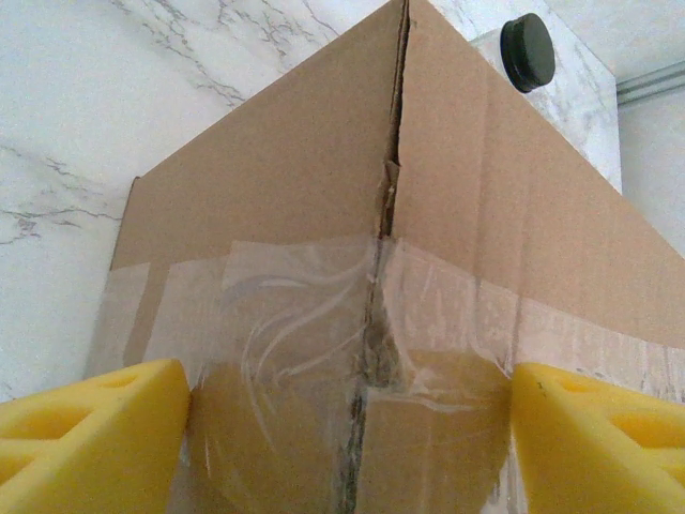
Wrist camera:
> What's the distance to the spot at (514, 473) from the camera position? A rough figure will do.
Depth: 4in.
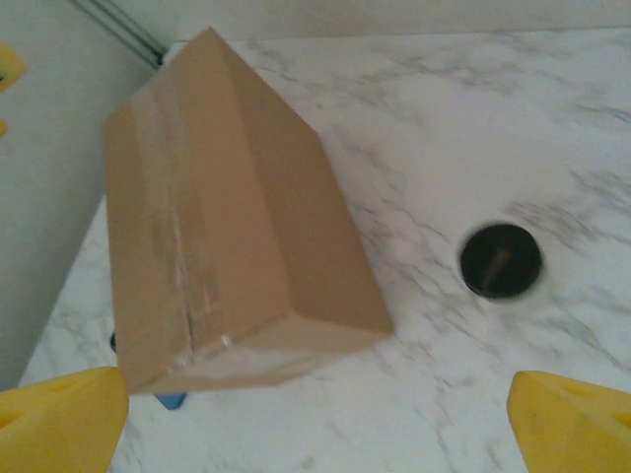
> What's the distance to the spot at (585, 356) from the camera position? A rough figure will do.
Depth: 10in.
